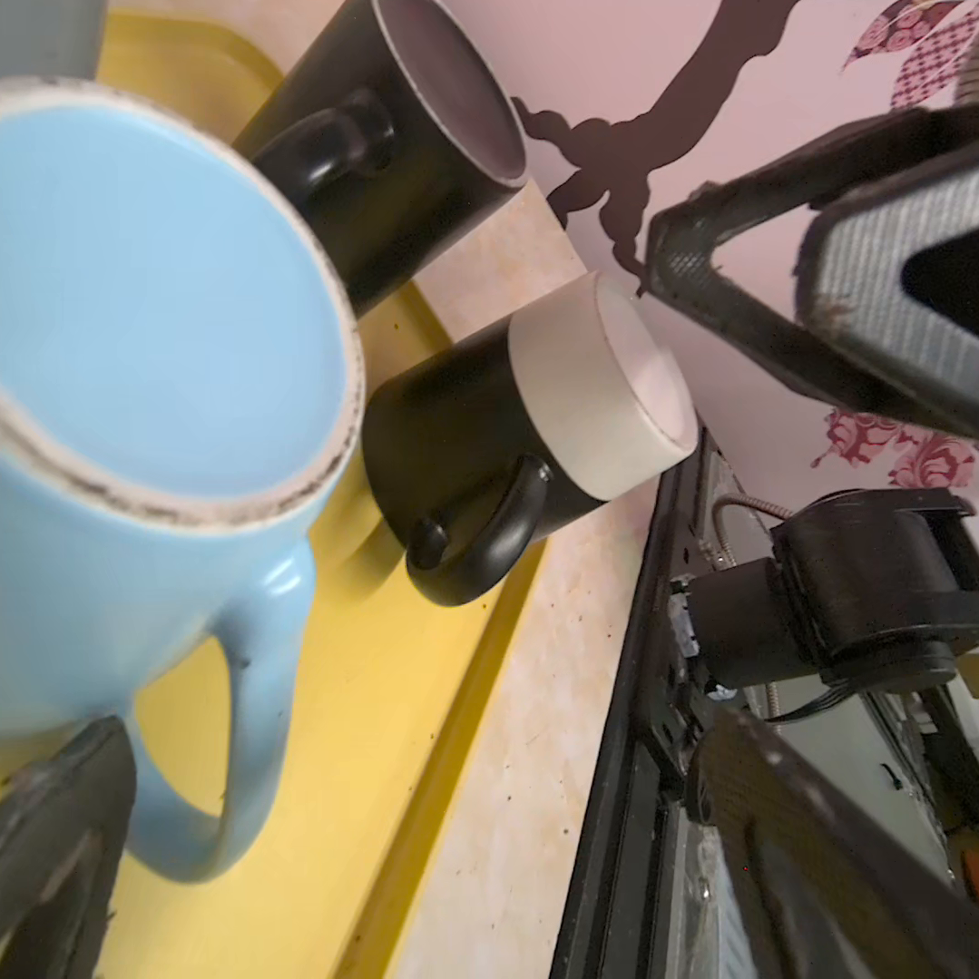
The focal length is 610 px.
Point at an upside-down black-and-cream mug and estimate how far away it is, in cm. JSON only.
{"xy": [528, 436], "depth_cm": 20.1}
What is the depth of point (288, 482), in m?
0.077
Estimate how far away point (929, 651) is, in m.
0.282
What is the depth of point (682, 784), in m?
0.305
